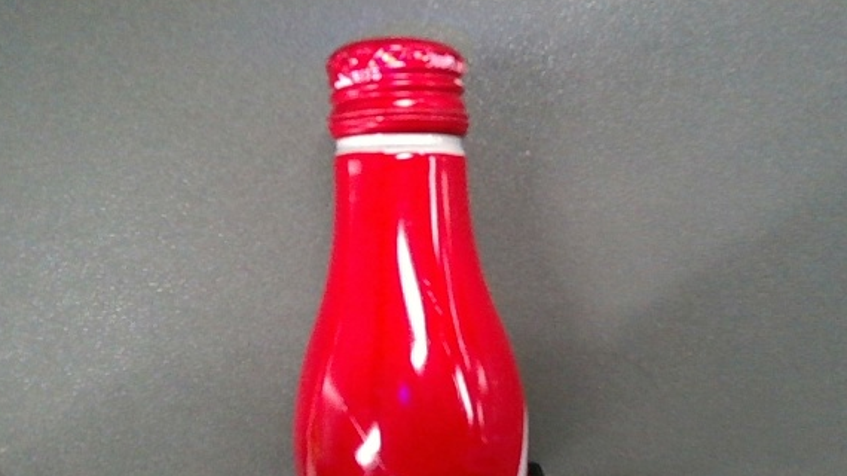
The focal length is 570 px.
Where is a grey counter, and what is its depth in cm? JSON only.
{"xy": [742, 204], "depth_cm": 14.6}
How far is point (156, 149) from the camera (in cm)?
14.3
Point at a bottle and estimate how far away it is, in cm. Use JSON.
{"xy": [410, 427], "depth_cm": 10.0}
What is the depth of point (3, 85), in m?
0.141
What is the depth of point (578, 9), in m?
0.139
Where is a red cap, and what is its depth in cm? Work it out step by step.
Location: (397, 69)
Edges: (332, 89), (463, 86)
Span in the image = sqrt((463 - 332)**2 + (89 - 86)**2) = 131 px
True span ~ 2.4 cm
Distance from the camera = focal length * true span / span in the image = 570 * 2.4 / 131 = 10.4 cm
